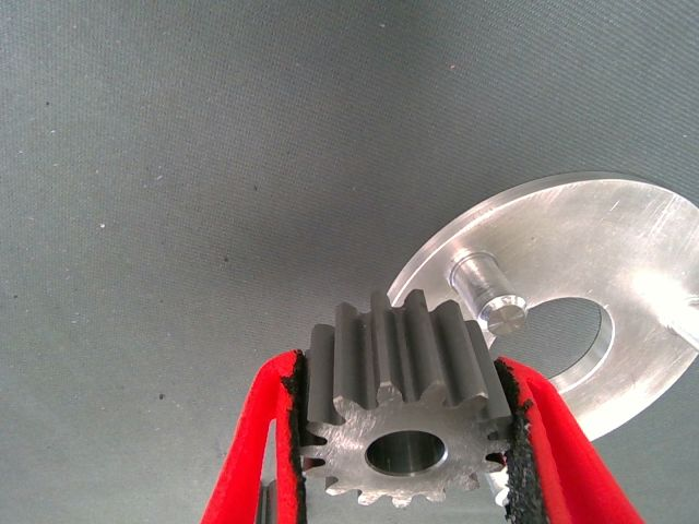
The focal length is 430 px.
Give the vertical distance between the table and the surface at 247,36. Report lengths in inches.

About 0.0 in.

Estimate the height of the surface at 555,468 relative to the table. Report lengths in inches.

About 3.2 in.

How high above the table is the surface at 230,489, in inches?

About 3.2 in.

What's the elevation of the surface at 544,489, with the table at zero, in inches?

About 3.3 in.

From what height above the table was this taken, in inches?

About 4.7 in.

